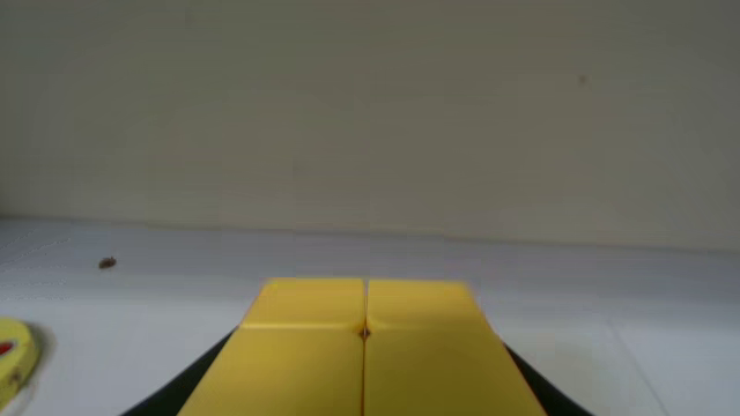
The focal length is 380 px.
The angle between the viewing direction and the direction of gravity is 58 deg.
